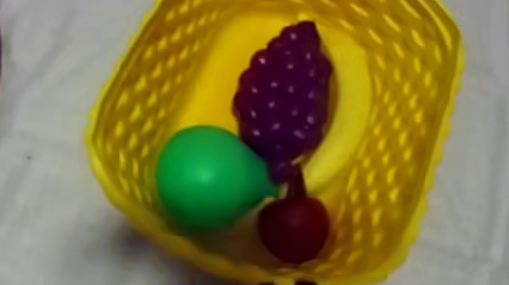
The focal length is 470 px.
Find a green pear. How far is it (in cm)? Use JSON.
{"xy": [208, 178], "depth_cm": 26.1}
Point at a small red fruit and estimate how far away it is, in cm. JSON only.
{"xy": [294, 225], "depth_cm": 28.7}
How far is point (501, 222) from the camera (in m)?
0.367
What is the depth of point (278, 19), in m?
0.340
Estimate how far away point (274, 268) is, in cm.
29.1
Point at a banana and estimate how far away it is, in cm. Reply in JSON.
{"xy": [354, 124], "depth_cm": 31.5}
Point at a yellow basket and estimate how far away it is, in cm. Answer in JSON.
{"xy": [417, 42], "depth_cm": 29.9}
